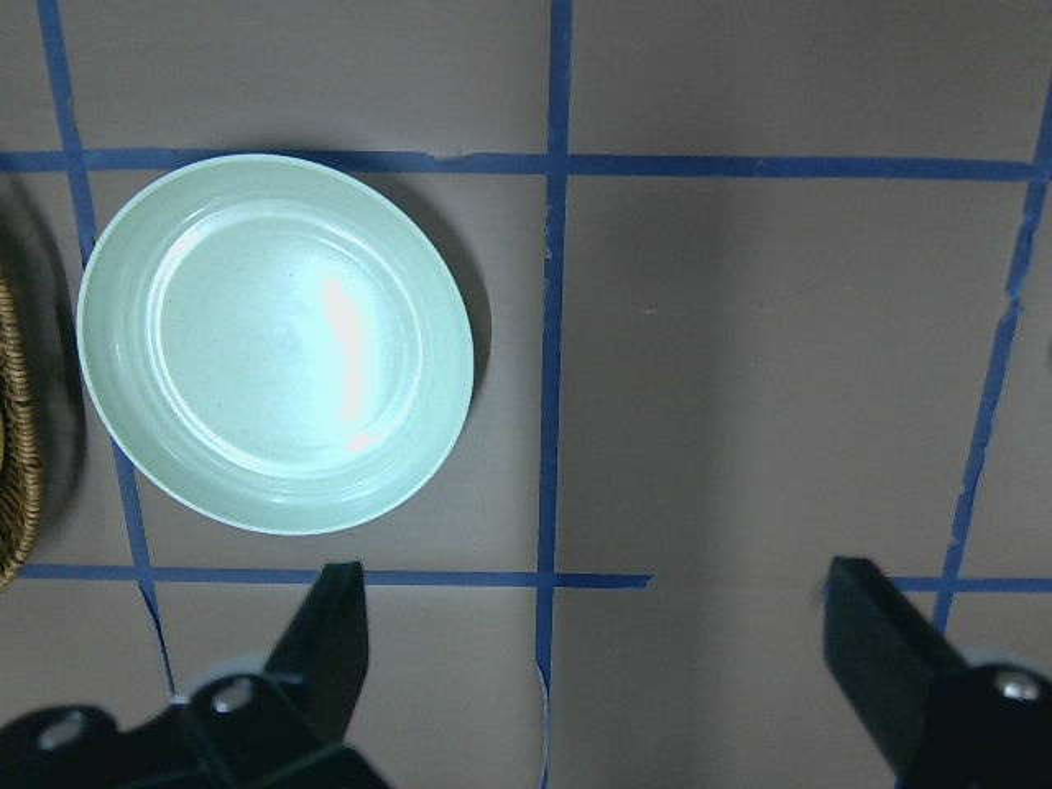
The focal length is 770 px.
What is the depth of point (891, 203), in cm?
38.2
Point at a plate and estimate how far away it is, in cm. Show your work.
Location: (275, 336)
Edge pixels: (131, 200), (418, 488)
Apparent size = sqrt((418 - 131)^2 + (488 - 200)^2) = 407 px
Actual size: about 19.5 cm
Distance from the camera = focal length * actual size / apparent size = 770 * 19.5 / 407 = 36.9 cm
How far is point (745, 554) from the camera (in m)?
0.448
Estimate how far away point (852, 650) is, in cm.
13.3
